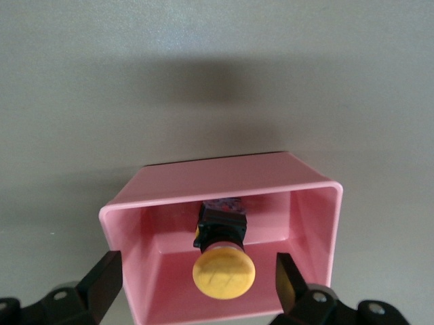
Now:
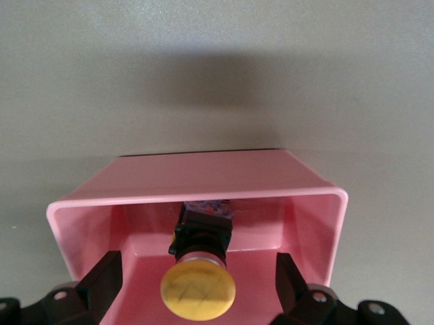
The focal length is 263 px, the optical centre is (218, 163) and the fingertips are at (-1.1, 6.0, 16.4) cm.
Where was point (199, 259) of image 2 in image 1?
[223, 247]
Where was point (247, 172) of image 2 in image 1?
[257, 173]
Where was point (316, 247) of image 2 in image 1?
[318, 237]
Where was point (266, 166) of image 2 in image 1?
[272, 167]
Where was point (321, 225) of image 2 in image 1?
[322, 216]
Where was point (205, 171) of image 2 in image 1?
[221, 174]
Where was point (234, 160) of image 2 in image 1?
[245, 163]
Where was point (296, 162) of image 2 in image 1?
[297, 161]
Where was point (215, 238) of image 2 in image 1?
[233, 231]
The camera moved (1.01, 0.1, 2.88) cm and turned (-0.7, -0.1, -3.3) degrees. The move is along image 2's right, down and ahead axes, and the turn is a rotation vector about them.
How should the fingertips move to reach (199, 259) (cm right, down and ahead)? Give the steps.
Same point in image 1: (223, 247)
Lens distortion: small
Corrected for the turn = (223, 247) rotated by (0.7, 0.1, 3.3) degrees = (219, 244)
Disparity in x = 219 − 199 = 20 px
Pixels from centre = 219 − 218 = 1 px
Depth = (focal length × move right − pixels from centre × move ahead) / disparity = (263 × 1.01 − 1 × 2.88) / 20 = (265.63 − 2.88) / 20 = 262.75 / 20 = 13.1 cm
Right of the camera = (x − centre x) × depth / focal length = (199 − 218) × 13.1 / 263 = -0.9 cm
Down from the camera = (y − centre y) × depth / focal length = (259 − 163) × 13.1 / 263 = 4.8 cm
From the fingertips = (right, down, depth) − fingertips = (-0.9, 4.8, 13.1) − (-1.1, 6.0, 16.4) = (0.2, -1.2, -3.3) cm
Between the fingers? maybe
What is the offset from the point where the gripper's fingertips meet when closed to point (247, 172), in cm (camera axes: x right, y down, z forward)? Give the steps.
Same point in image 1: (257, 173)
Lens distortion: small
Corrected for the turn = (257, 173) rotated by (0.7, 0.1, 3.3) degrees = (257, 172)
Disparity in x = 257 − 247 = 10 px
Pixels from centre = 257 − 218 = 39 px
Depth = (focal length × move right − pixels from centre × move ahead) / disparity = (263 × 1.01 − 39 × 2.88) / 10 = (265.63 − 112.32) / 10 = 153.31 / 10 = 15.3 cm
Right of the camera = (x − centre x) × depth / focal length = (247 − 218) × 15.3 / 263 = 1.7 cm
Down from the camera = (y − centre y) × depth / focal length = (172 − 163) × 15.3 / 263 = 0.5 cm
From the fingertips = (right, down, depth) − fingertips = (1.7, 0.5, 15.3) − (-1.1, 6.0, 16.4) = (2.8, -5.5, -1.1) cm
Between the fingers? no
